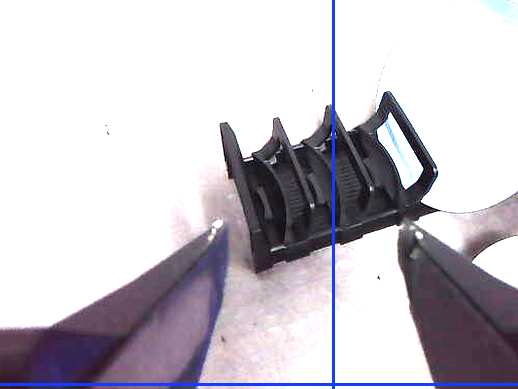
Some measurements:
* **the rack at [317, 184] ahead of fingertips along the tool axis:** 0.326 m
